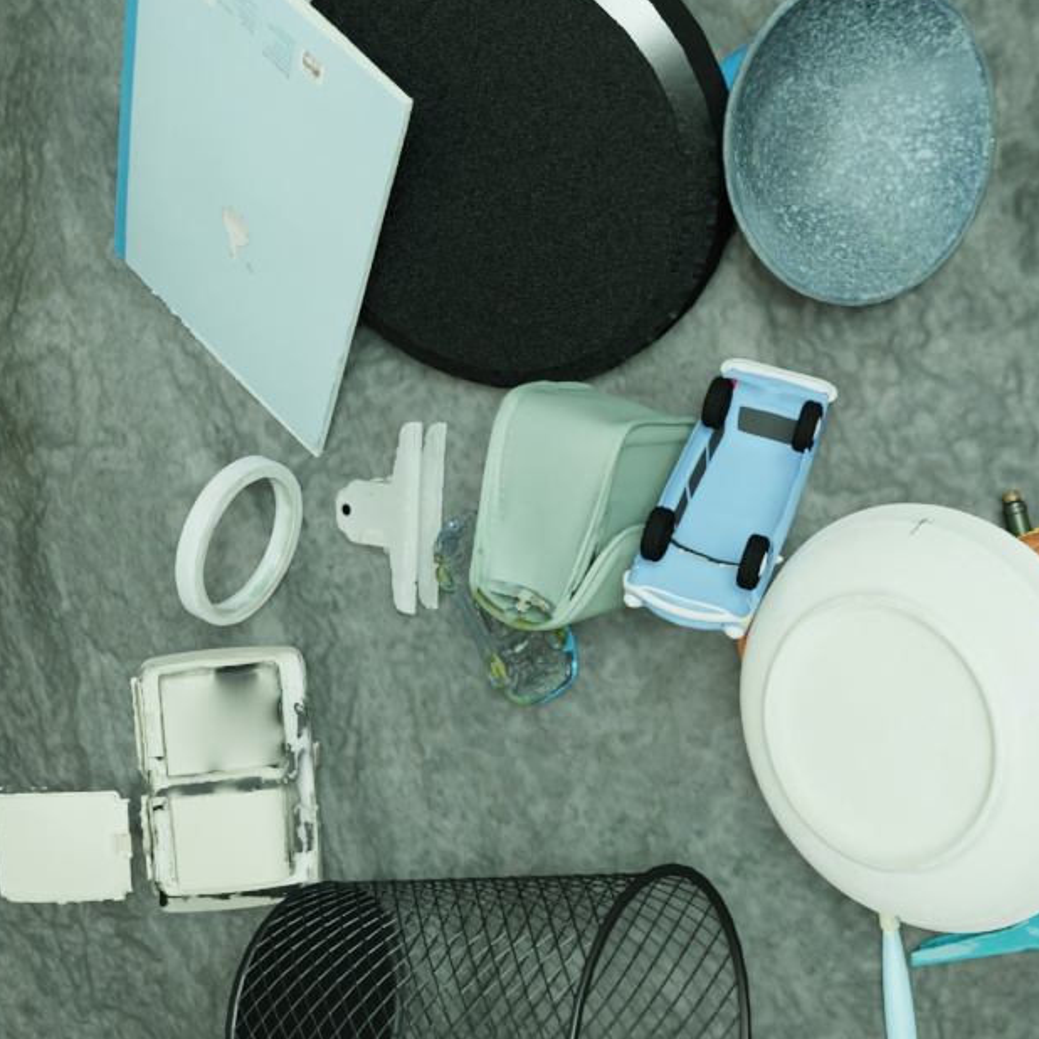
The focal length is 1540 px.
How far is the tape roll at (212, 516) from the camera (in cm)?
82.7
